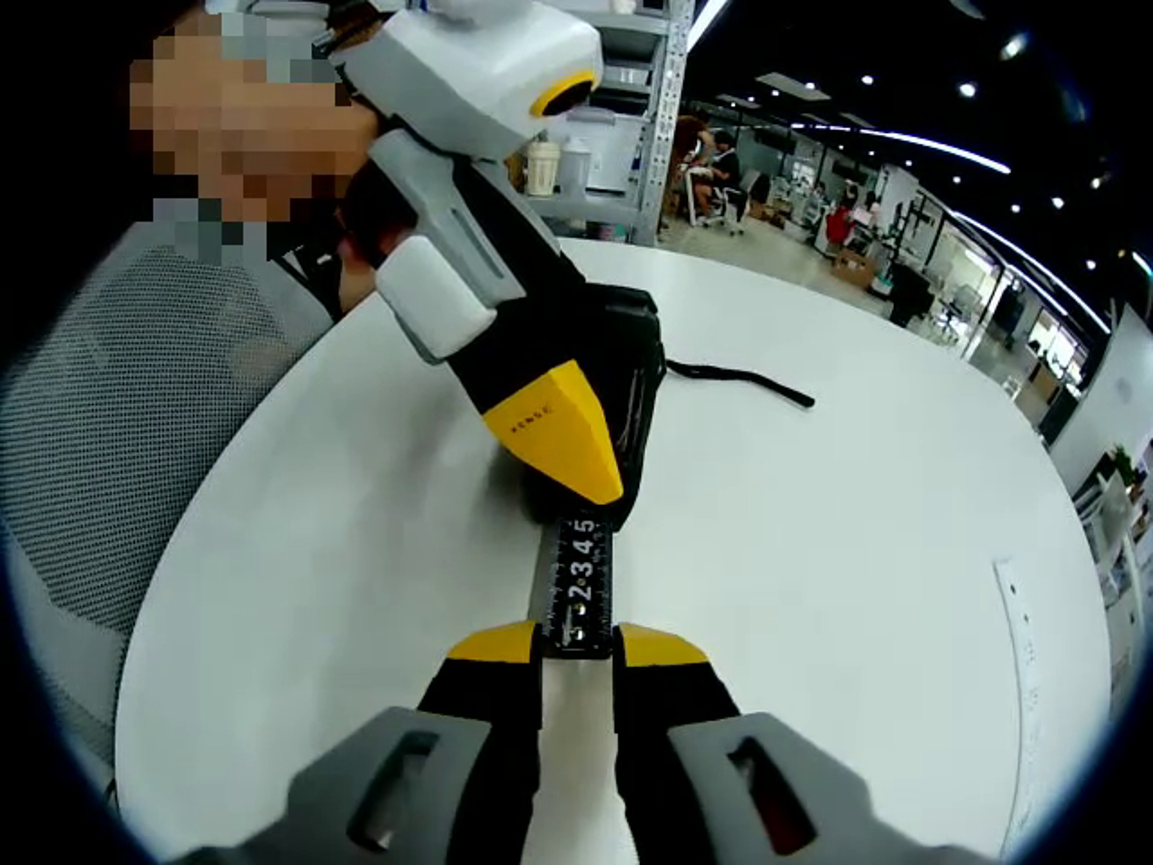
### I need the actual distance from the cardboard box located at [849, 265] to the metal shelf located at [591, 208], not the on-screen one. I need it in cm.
roughly 405 cm

